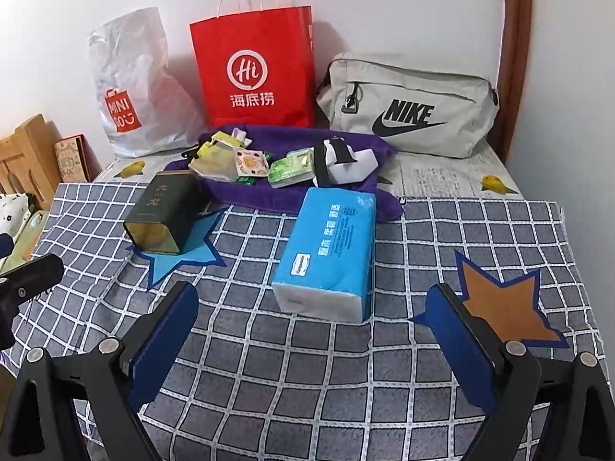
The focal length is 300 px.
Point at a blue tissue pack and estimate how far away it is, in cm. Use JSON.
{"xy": [330, 251], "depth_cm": 29.6}
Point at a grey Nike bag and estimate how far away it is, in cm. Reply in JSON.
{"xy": [407, 106], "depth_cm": 51.3}
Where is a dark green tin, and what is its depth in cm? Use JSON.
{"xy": [164, 212], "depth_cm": 35.6}
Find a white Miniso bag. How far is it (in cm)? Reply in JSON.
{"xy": [133, 87], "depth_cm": 48.1}
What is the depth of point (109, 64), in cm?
44.3
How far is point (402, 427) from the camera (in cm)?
19.6
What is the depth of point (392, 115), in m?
0.523
